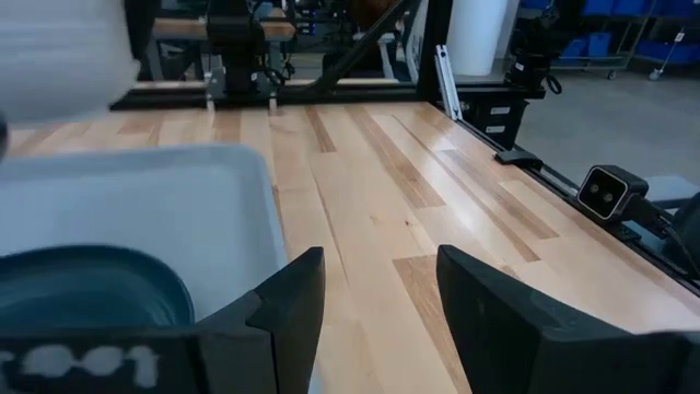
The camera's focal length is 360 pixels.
Is 120 millimetres more than the distance from the fingertips to the dark round plate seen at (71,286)?
1: No
2: Yes
Answer:
1
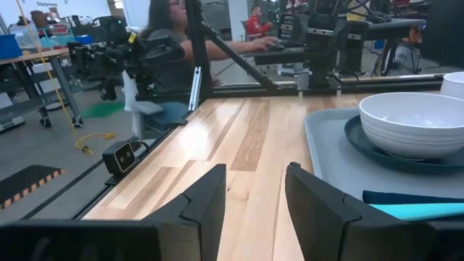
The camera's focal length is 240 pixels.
Is 200 millimetres more than the distance from the fingertips to the white bowl seen at (424,131)?
1: Yes
2: No
Answer:
2
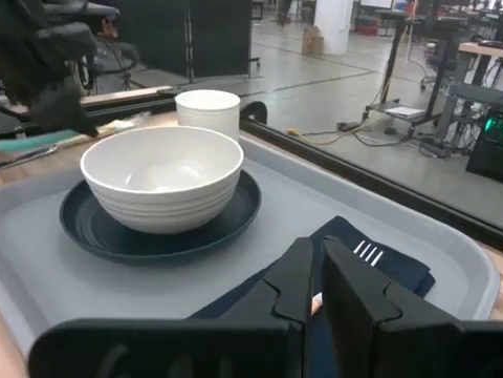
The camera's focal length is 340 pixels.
Is 530 millimetres more than the distance from the fingertips to the dark round plate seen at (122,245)?
1: Yes
2: No
Answer:
1
